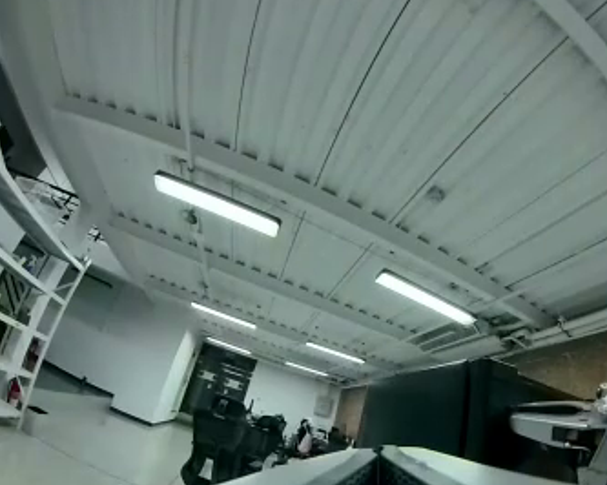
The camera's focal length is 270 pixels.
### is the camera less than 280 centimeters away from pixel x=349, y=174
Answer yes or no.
Yes

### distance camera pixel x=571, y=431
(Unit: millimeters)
157 millimeters

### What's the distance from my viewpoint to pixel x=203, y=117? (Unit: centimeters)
226.3 centimeters

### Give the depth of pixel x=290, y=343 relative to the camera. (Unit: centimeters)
507.3 centimeters

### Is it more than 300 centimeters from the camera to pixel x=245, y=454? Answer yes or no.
No

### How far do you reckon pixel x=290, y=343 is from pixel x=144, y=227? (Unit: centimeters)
315.4 centimeters

